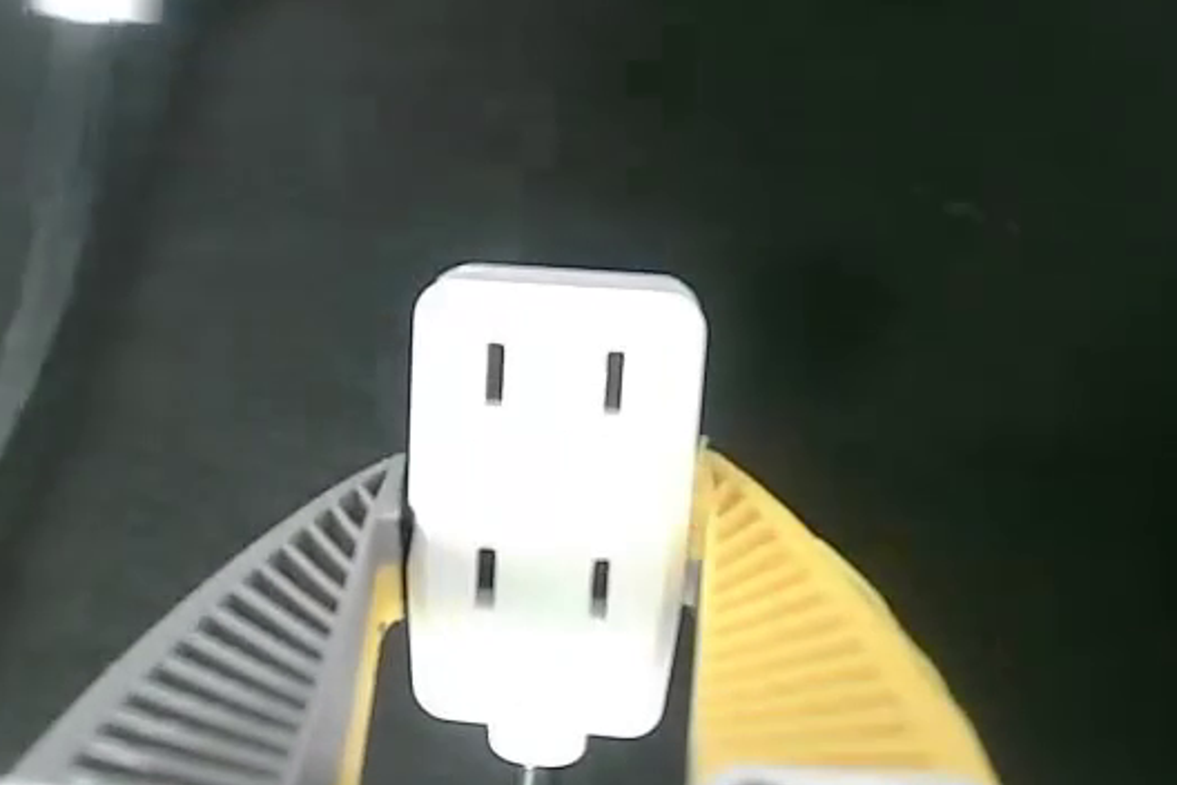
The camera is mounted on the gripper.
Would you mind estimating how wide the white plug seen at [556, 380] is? About 3.0 cm.
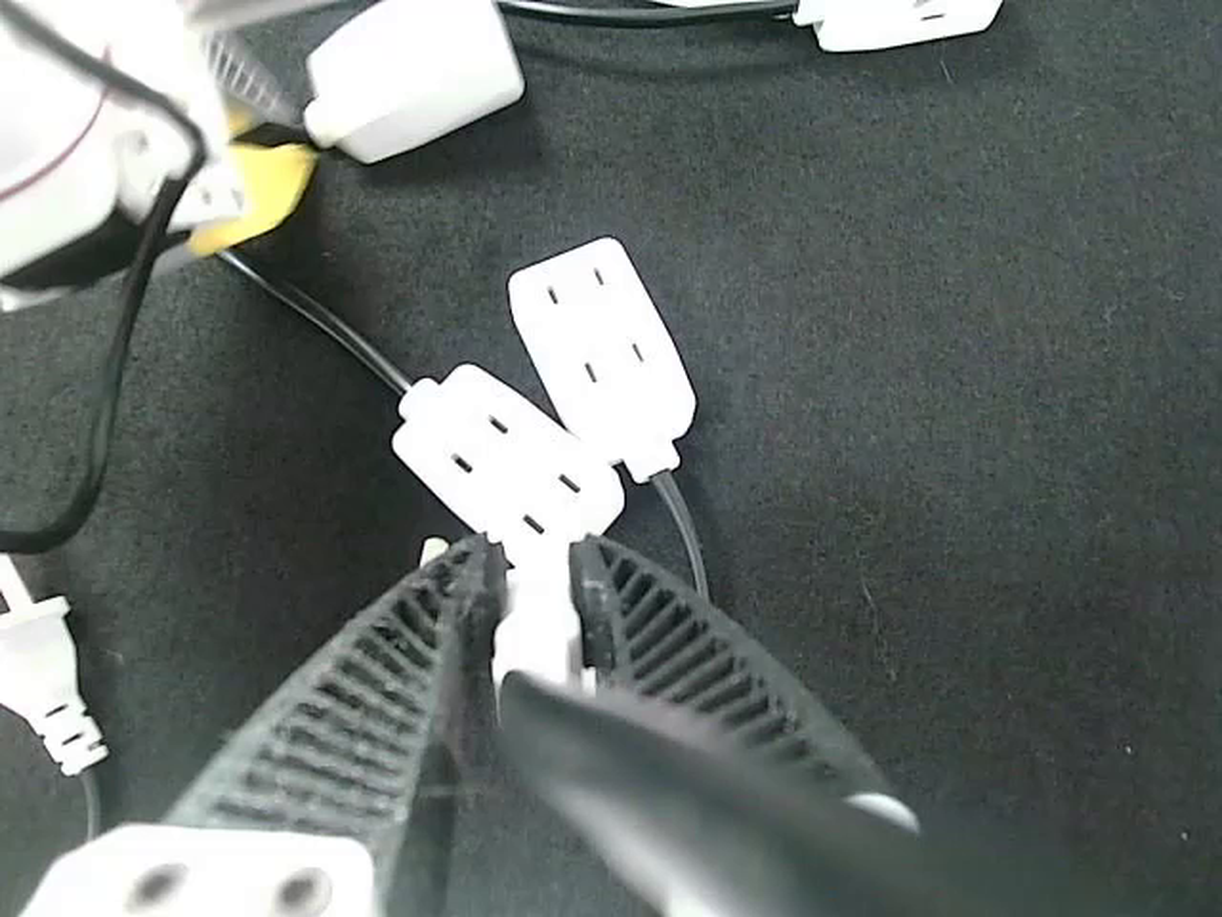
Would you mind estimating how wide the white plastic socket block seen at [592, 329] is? About 3.1 cm.
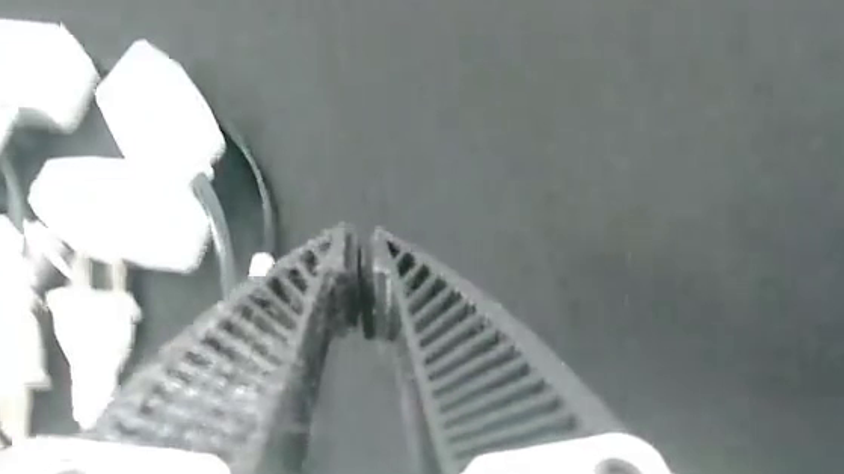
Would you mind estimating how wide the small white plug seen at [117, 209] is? About 3.3 cm.
